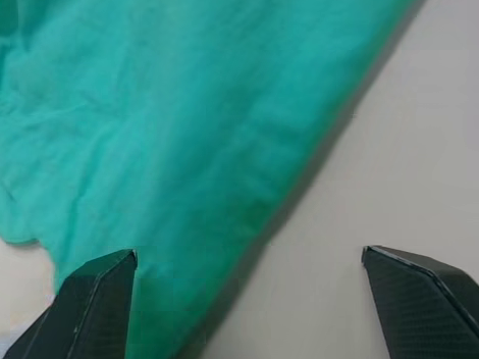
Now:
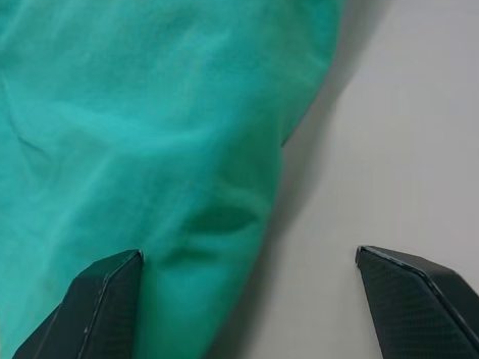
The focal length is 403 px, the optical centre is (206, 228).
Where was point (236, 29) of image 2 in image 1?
out of view
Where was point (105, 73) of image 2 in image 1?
out of view
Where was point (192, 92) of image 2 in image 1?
out of view
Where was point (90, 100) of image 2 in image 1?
out of view
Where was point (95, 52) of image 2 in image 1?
out of view
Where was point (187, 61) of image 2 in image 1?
out of view
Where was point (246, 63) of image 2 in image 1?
out of view
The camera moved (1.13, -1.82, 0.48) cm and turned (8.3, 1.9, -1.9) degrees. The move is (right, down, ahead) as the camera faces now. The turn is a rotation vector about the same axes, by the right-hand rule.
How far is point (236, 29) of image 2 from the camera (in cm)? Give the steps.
In image 1: out of view, so can't triangulate
Depth ≈ 8.9 cm
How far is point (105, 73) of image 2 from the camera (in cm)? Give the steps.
In image 1: out of view, so can't triangulate
Depth ≈ 11.3 cm
